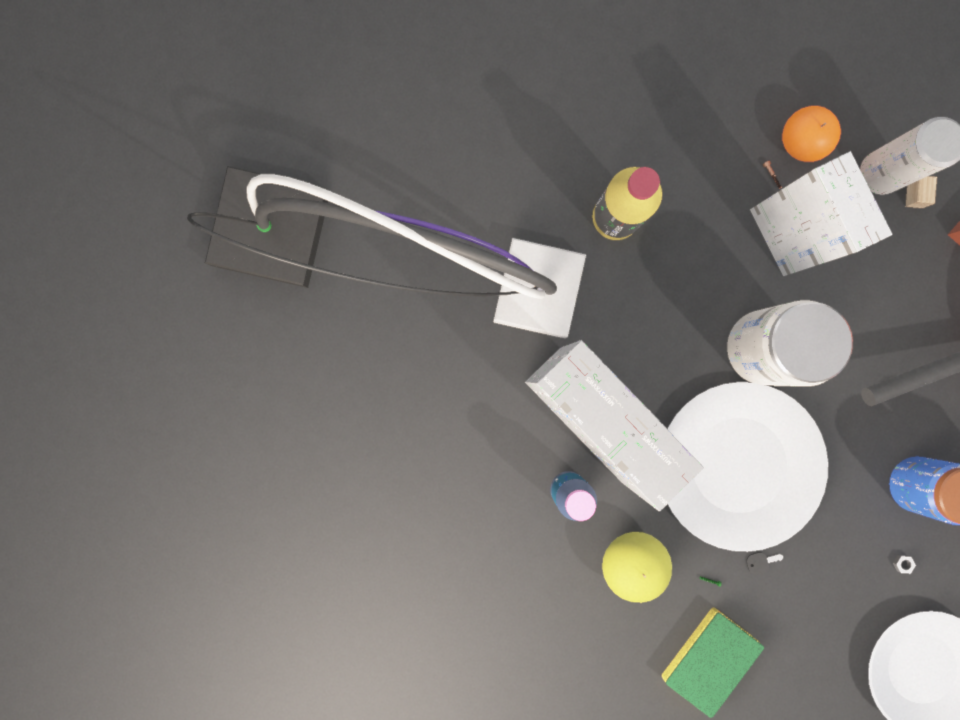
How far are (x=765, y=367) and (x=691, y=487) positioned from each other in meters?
0.185

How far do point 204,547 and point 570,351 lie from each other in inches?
20.45

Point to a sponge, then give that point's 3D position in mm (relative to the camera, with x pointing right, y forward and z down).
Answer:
[712,662], at (270, 934, 351)

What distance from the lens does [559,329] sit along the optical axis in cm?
93.7

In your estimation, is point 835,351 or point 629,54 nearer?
point 835,351

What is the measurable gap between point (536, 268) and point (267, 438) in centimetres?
38.1

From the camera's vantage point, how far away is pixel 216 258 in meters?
0.940

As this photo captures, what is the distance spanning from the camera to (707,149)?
97.3 cm

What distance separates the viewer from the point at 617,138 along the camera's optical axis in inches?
38.32

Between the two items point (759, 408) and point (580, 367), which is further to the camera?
point (759, 408)

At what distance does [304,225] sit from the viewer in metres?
0.941

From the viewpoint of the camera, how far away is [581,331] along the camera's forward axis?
3.178ft

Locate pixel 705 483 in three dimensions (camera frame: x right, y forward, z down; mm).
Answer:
(269, 960, 147)

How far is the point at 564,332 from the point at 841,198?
12.69 inches

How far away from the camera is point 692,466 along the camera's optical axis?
0.757 meters

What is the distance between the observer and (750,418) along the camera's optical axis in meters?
0.961

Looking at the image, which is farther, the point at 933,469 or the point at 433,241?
the point at 933,469

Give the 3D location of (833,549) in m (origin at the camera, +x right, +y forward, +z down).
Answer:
(0.423, 0.962, 0.227)
